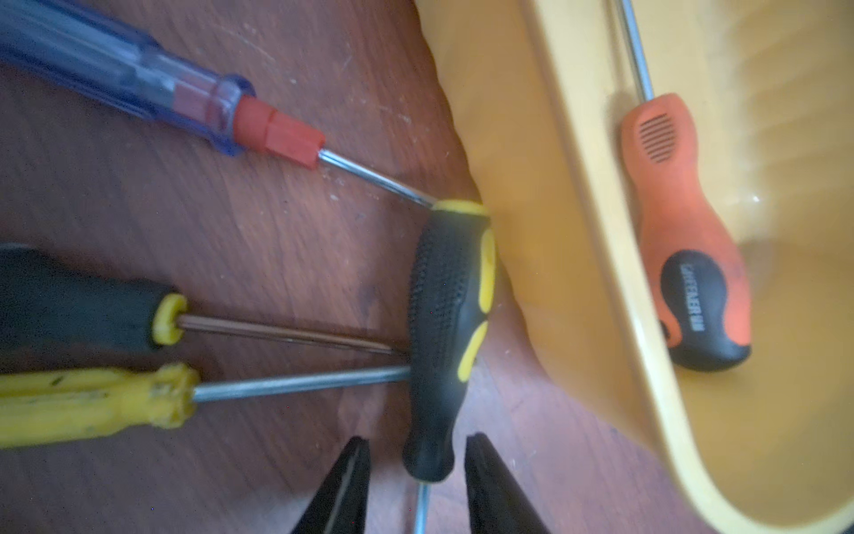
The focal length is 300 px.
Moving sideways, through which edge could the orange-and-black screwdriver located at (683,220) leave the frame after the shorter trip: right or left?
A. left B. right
B

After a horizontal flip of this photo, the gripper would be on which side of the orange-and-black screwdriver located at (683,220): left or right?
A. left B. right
B

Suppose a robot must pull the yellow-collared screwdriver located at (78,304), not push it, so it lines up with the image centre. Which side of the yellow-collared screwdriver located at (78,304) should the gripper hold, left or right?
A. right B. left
A

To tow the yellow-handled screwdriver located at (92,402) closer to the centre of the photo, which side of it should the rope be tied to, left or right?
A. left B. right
B

